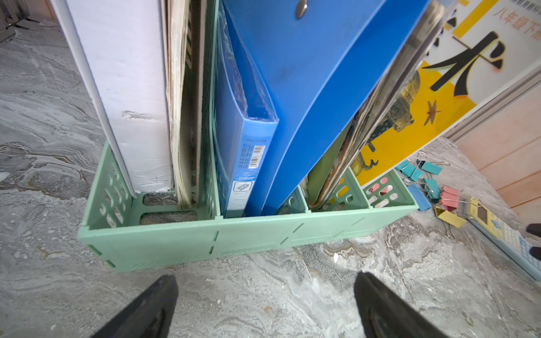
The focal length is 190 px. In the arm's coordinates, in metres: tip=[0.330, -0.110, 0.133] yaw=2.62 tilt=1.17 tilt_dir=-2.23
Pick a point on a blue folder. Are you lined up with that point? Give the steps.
Blue folder: at (324, 55)
Going straight down, the gripper lands at: (226, 308)
Error right in the image ≈ 0.001 m
Error up in the image ≈ 0.065 m
Image right, in the arm's axes = (cos(yaw), sin(yaw)) = (cos(2.62), sin(2.62)) = (-0.867, 0.498)
Image up, in the arm's axes = (-sin(yaw), cos(yaw)) = (-0.498, -0.867)
Move = error right × image right + error up × image up = 0.001 × (-0.867, 0.498) + 0.065 × (-0.498, -0.867) = (-0.033, -0.056) m
Target = tip + move = (0.330, -0.110) + (-0.033, -0.056) = (0.297, -0.166) m
Distance to move = √((-0.033)² + (-0.056)²) = 0.065 m
Lined up (within 0.02 m)? 0.065 ≥ 0.02, so no
